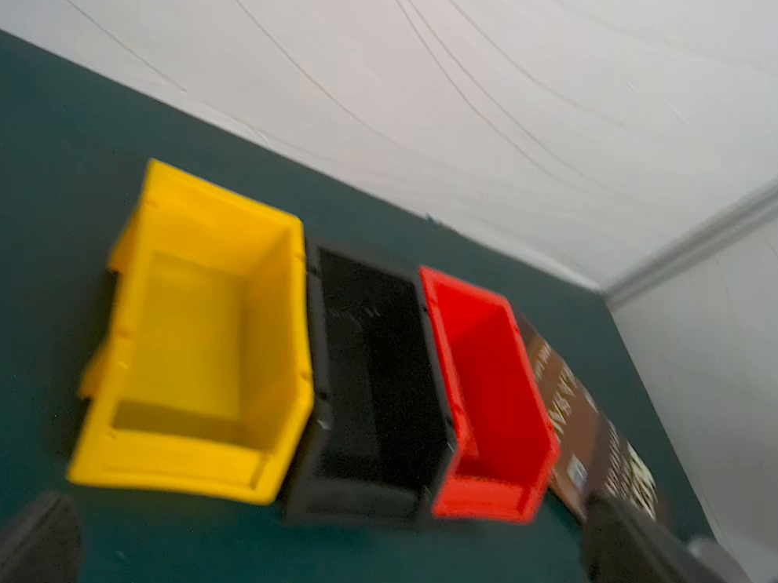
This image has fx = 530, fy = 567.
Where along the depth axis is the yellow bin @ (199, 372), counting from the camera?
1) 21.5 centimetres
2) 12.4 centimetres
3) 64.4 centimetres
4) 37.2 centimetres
4
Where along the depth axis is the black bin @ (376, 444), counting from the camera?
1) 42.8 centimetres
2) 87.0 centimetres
1
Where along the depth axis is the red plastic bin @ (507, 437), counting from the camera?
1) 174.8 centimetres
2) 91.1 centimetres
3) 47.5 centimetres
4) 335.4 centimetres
3
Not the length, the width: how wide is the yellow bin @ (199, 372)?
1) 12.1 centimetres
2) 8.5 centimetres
1
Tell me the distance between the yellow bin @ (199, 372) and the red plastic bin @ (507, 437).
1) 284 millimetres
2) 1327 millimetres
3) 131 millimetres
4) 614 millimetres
1
